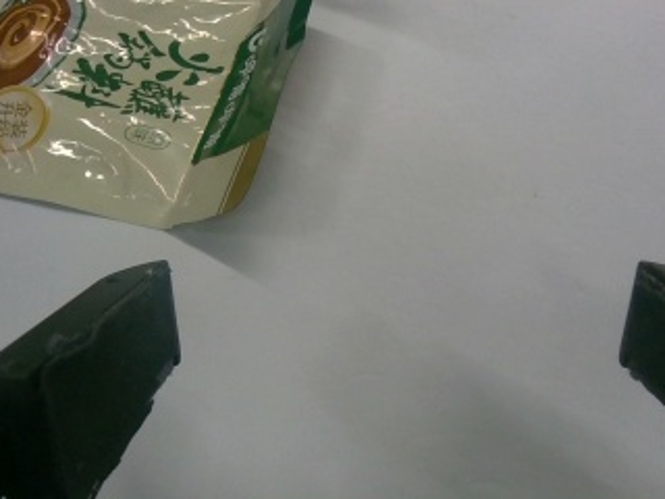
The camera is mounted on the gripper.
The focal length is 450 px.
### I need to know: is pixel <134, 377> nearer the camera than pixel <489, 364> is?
Yes.

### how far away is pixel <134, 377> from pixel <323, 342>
7.3 cm.

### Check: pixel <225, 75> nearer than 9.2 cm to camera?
No.

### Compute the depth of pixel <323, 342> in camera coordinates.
14.1 cm.

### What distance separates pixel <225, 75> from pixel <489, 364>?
15.0 cm.

